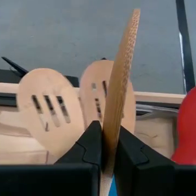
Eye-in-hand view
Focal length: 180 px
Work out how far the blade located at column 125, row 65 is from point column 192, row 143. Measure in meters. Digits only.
0.125
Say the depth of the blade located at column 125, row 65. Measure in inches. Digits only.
3.1
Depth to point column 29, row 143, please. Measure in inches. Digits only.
11.3
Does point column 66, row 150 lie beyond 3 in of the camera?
Yes.
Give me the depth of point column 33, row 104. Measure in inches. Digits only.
7.1
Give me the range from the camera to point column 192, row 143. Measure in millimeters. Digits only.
163
